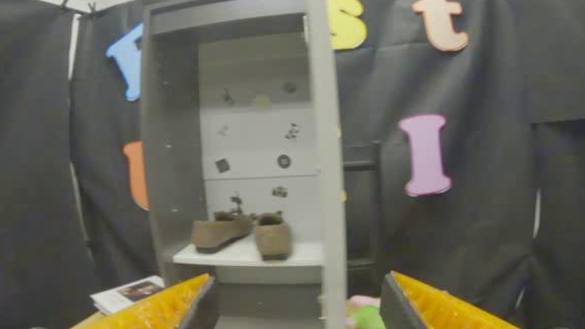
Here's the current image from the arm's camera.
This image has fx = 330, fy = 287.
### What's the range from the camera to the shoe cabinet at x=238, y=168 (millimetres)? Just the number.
909

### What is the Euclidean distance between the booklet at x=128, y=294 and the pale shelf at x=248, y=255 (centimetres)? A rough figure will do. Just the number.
53

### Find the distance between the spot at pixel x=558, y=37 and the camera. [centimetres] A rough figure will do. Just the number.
75

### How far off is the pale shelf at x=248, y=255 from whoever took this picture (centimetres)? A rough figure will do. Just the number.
68

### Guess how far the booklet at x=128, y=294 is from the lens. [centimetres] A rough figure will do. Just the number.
88

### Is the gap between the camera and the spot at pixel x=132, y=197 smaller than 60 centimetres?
no

